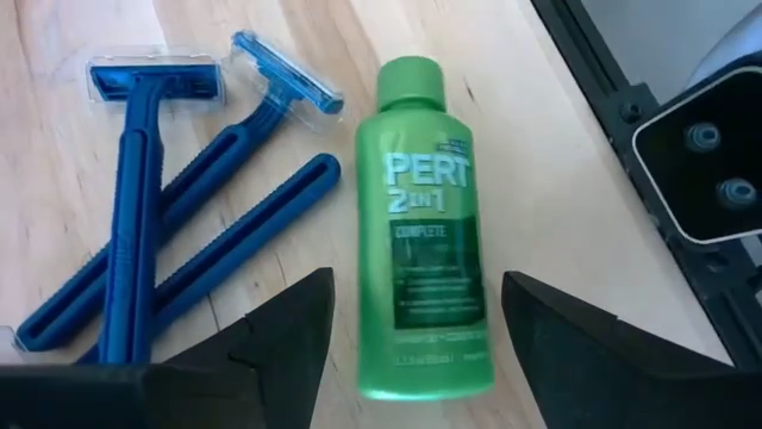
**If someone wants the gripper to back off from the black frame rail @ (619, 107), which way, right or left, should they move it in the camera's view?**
left

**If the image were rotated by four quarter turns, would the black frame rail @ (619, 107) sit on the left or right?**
right

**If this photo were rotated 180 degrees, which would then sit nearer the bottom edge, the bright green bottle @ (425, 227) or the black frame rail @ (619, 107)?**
the black frame rail

